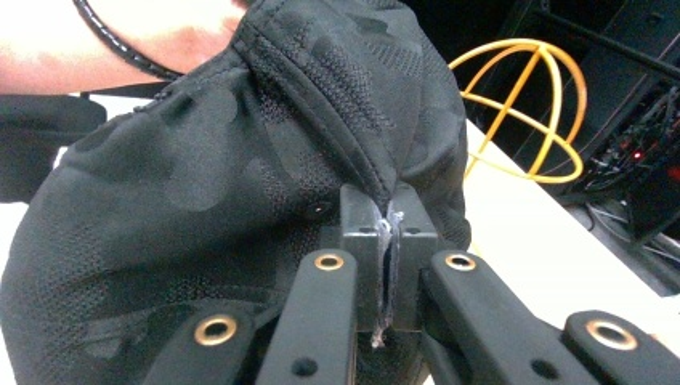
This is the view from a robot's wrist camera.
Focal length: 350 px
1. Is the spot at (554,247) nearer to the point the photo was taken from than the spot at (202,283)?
No
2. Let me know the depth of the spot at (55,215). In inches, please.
3.9 in
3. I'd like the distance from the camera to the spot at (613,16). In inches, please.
49.8 in
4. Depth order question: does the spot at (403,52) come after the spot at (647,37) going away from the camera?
No
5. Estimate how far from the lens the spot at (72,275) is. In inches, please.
3.6 in
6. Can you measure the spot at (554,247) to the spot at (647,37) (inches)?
47.0 in
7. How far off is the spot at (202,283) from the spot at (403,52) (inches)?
4.7 in
